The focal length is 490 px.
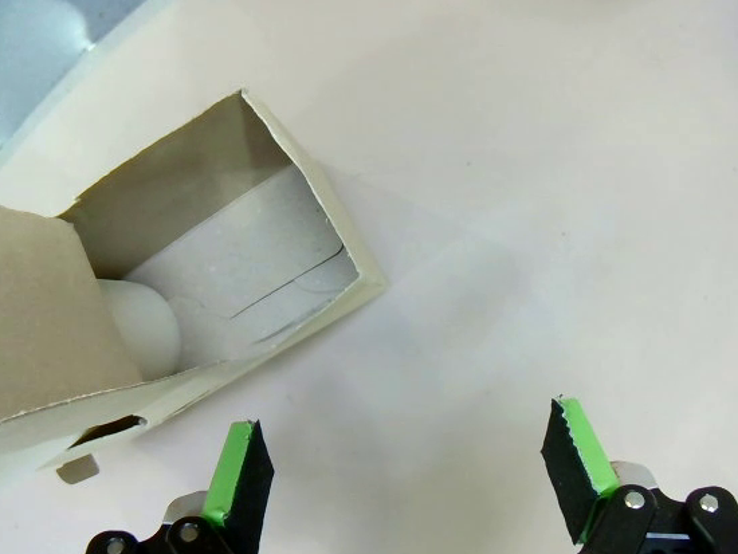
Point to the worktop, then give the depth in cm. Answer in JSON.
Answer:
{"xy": [553, 175], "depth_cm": 23.7}

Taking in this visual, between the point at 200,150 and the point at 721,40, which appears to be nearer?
the point at 200,150

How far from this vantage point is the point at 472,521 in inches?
8.75

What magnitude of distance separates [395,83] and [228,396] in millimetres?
194

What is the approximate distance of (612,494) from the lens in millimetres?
87

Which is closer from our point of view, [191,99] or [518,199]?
[518,199]

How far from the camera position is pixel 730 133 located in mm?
221

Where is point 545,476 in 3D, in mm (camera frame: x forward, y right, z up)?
(219, 89, -100)

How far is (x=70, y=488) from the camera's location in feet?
0.864

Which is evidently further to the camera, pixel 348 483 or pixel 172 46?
pixel 172 46

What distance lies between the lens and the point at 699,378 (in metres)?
0.211

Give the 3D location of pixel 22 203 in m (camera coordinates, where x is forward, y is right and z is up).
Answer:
(0.295, -0.258, 0.058)

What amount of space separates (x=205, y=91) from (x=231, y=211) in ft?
0.274

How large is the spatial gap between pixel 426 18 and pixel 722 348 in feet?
0.821

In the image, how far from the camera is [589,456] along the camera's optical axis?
0.103m

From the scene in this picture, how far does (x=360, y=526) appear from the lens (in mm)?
231

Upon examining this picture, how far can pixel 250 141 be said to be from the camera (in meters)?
0.208

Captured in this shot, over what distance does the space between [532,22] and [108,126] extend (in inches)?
10.94
